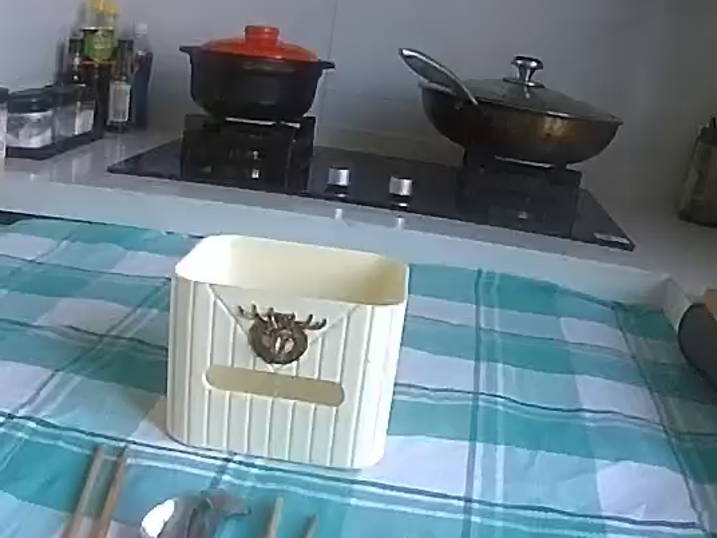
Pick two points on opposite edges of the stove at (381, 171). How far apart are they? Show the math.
Physical size ≈ 69.9 cm
Edges: (178, 140), (601, 205)
Apparent size = √((601 − 178)² + (205 − 140)²) = 428 px
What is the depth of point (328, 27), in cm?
145.5
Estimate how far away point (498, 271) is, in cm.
102.2
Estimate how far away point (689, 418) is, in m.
0.747
